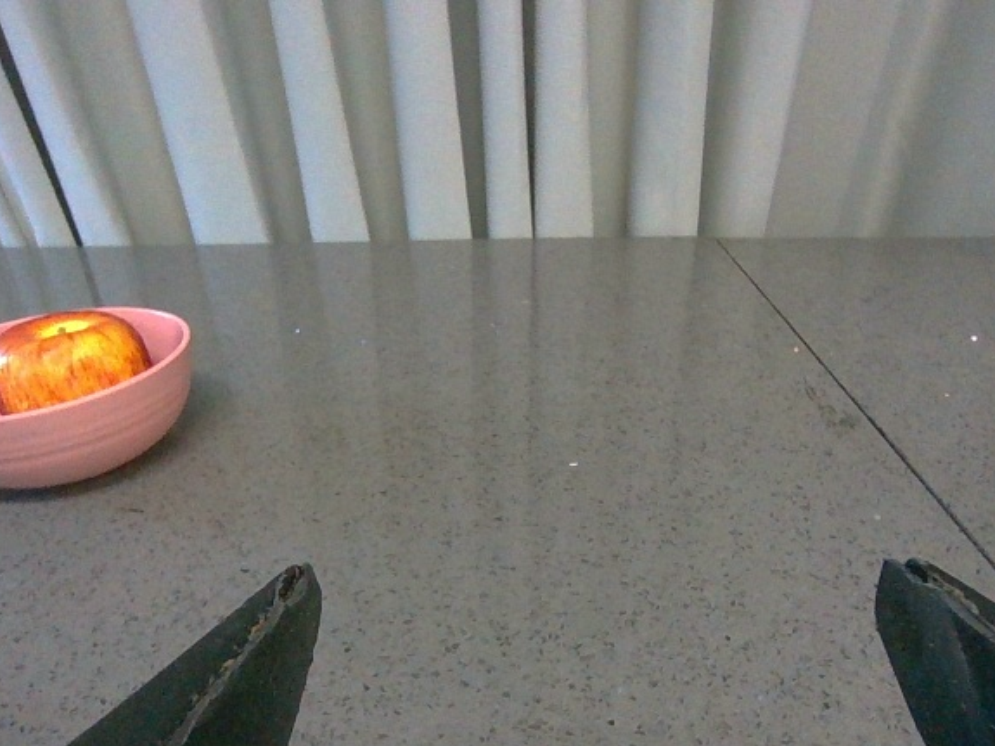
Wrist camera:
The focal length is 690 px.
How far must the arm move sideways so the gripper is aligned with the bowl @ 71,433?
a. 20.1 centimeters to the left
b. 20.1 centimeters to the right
a
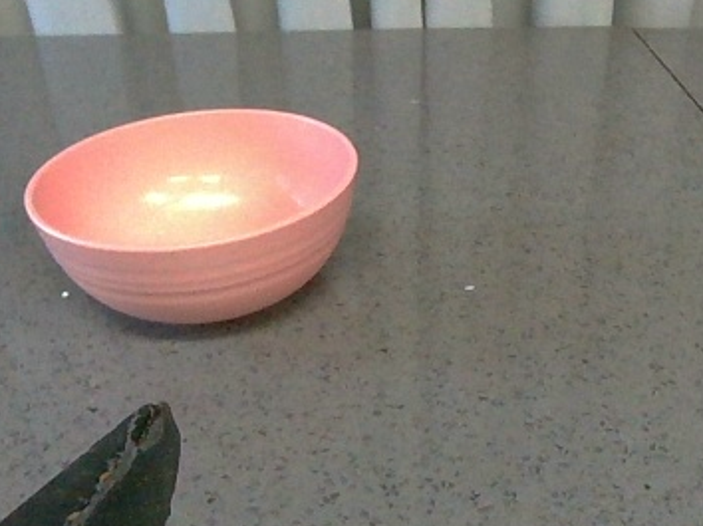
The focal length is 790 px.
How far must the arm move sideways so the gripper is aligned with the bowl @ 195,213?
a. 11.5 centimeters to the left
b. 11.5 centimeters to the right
a
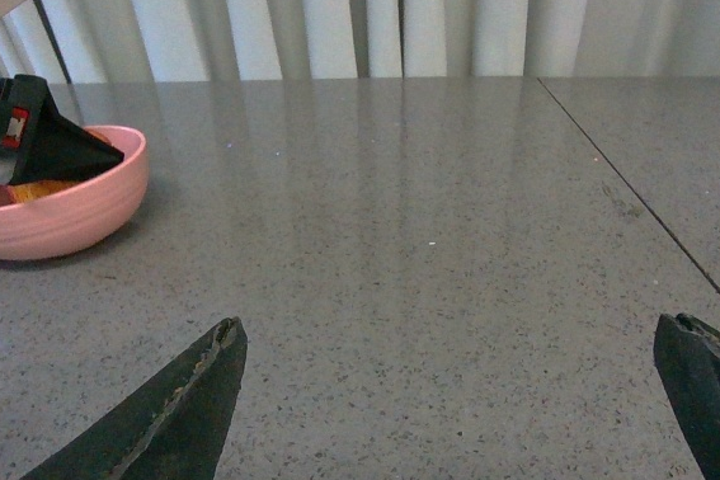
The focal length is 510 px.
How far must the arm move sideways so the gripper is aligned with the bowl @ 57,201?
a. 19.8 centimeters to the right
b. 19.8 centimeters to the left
b
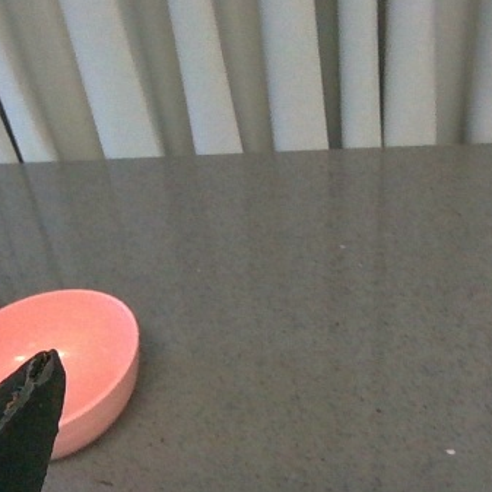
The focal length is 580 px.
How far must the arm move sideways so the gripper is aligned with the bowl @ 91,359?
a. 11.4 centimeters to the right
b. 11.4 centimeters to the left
b
